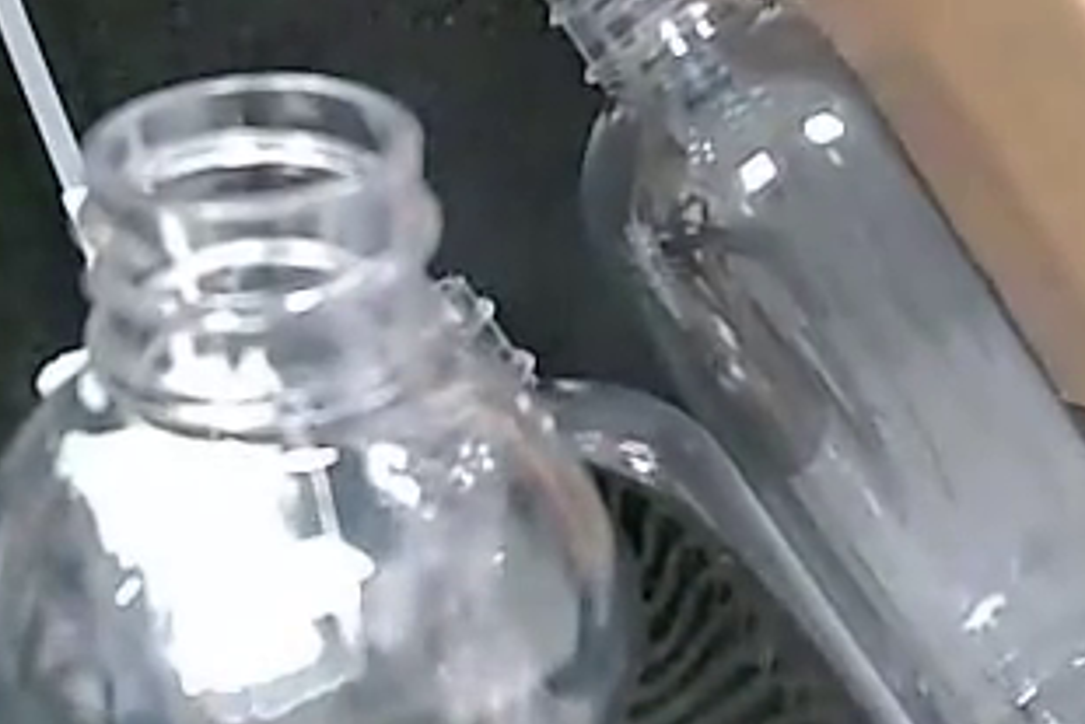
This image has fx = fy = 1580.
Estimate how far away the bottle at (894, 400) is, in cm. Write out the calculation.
Physical size: about 3.2 cm
Edges: (762, 493), (1009, 321)
Apparent size = sqrt((1009 - 762)^2 + (493 - 321)^2) = 301 px
Distance from the camera = focal length * physical size / apparent size = 1580 * 3.2 / 301 = 16.8 cm
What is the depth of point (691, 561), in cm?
11.2
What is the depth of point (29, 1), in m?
0.18
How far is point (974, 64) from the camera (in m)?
0.15
